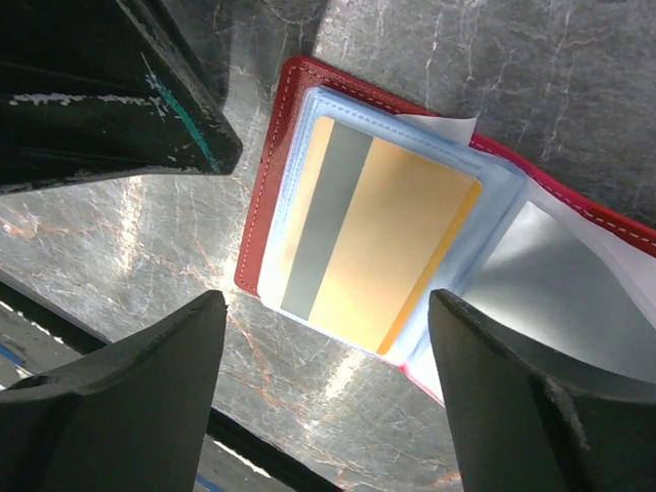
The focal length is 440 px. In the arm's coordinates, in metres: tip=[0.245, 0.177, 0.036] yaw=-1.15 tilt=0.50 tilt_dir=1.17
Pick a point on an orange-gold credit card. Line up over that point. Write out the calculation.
Orange-gold credit card: pixel (382, 204)
Where the gripper would land: (344, 272)
Gap right in the image ≈ 0.013 m
Gap up in the image ≈ 0.030 m
Image right, in the arm's axes = (cos(yaw), sin(yaw)) = (cos(-1.15), sin(-1.15)) = (0.408, -0.913)
Image up, in the arm's axes = (-sin(yaw), cos(yaw)) = (0.913, 0.408)
Move = gap right · image right + gap up · image up = 0.013 · (0.408, -0.913) + 0.030 · (0.913, 0.408) = (0.033, 0.000) m
Target = tip + move = (0.245, 0.177) + (0.033, 0.000) = (0.278, 0.177) m
Distance to move = √(0.033² + 0.000²) = 0.033 m
Lined up before the move (within 0.02 m)? 0.033 ≥ 0.02, so no
